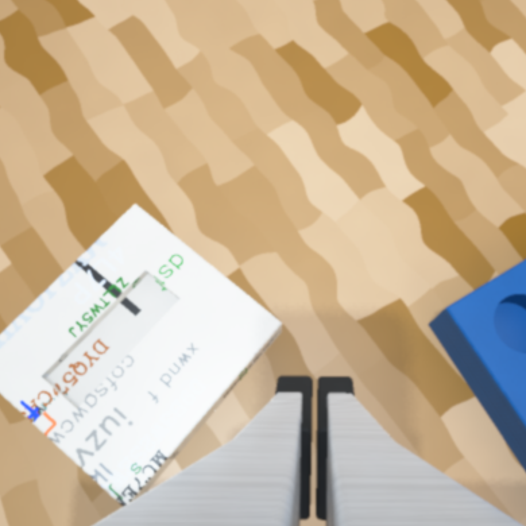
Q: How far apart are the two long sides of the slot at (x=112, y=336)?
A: 0.5 in
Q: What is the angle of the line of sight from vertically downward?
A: 19 degrees
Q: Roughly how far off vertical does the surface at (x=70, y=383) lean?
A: 90 degrees
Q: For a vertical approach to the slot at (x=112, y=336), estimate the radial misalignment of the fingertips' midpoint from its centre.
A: 2.3 in
